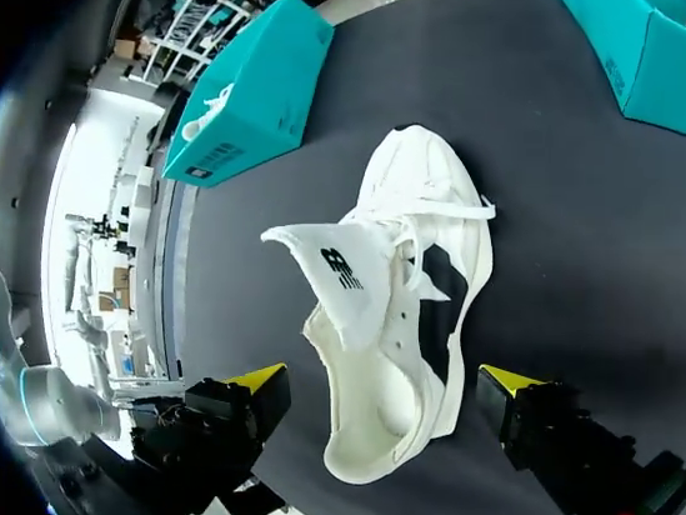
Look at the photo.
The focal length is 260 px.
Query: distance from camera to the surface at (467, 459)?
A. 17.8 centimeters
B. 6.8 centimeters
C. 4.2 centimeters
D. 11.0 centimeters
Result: A
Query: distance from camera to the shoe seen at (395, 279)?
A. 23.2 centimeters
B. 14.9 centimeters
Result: B
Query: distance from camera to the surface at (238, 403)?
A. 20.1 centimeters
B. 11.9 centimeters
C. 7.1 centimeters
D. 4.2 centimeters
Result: C
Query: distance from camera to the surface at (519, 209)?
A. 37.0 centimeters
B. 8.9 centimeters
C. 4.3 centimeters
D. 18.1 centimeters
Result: D
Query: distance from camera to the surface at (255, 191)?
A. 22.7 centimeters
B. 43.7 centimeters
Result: B
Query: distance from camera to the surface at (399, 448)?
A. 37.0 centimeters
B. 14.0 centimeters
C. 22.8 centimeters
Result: B
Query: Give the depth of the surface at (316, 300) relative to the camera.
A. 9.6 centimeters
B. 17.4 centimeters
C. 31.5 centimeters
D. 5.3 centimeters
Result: C
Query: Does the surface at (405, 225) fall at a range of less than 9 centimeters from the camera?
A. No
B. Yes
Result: A
